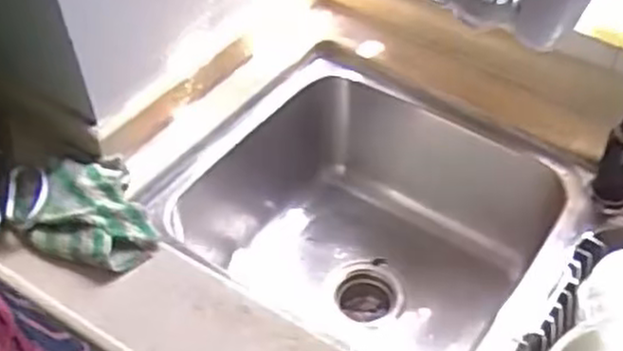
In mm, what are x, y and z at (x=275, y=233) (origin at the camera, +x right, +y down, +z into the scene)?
(-51, 85, 1078)

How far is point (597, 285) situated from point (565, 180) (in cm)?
15.4

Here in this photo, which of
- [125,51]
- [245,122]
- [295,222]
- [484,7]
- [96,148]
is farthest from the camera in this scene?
[125,51]

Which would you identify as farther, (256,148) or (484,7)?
(256,148)

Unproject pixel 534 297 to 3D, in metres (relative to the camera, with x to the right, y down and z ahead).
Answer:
(0.234, 0.128, 0.759)

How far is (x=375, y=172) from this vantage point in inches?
42.80

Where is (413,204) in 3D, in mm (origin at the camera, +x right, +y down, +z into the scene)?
(149, 42, 1065)

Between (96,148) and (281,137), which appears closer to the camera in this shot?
(96,148)

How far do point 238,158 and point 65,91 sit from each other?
1.146ft

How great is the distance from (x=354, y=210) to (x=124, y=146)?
14.47 inches

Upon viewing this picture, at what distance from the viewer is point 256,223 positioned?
1066mm

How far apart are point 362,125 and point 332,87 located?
0.068 meters

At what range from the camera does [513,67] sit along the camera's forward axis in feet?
3.127

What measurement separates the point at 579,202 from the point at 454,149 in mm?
196

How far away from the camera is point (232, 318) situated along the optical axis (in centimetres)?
73.1

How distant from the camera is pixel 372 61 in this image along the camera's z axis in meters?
1.019

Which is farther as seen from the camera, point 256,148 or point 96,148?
point 256,148

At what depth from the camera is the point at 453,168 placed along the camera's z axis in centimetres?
101.1

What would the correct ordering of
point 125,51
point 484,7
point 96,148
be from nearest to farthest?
point 484,7, point 96,148, point 125,51

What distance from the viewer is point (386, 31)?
1.055 m

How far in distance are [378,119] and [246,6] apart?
29.9cm

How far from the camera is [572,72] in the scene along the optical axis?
0.915 metres

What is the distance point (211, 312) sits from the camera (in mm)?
733
